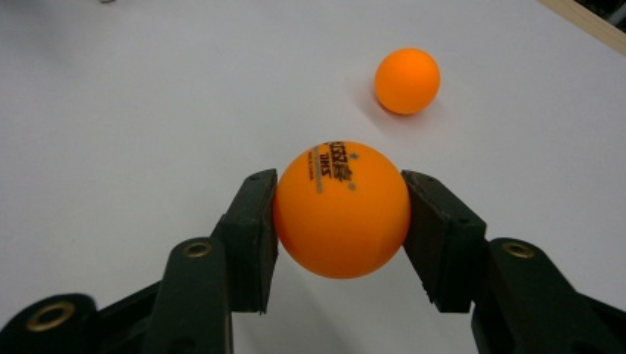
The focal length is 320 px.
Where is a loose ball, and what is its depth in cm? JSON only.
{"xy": [405, 81], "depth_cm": 18.8}
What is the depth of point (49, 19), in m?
0.210
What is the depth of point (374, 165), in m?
0.071
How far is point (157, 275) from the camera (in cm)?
14.5
